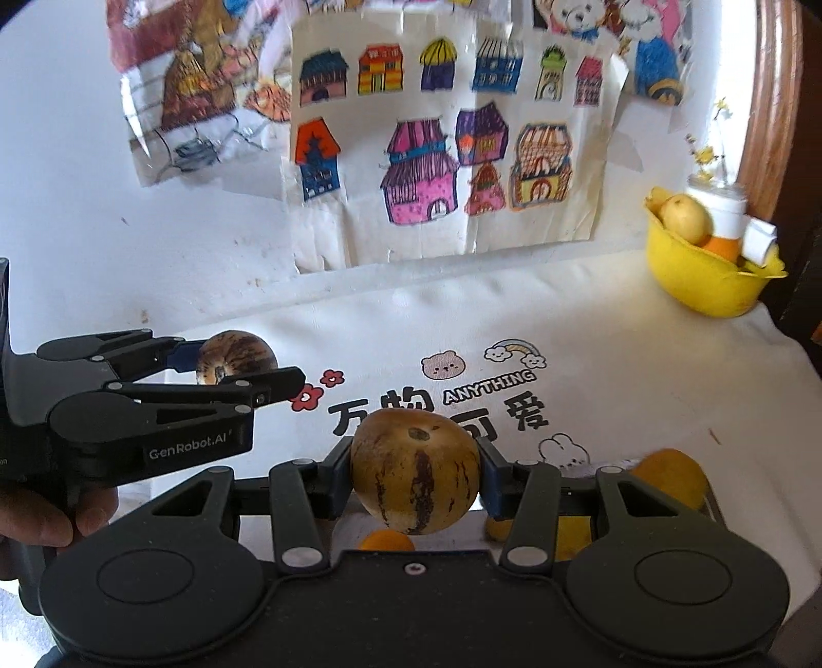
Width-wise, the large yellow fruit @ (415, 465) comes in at 4.0 cm.
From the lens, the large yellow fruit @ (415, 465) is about 11.0 cm away.
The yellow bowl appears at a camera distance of 33.5 cm.
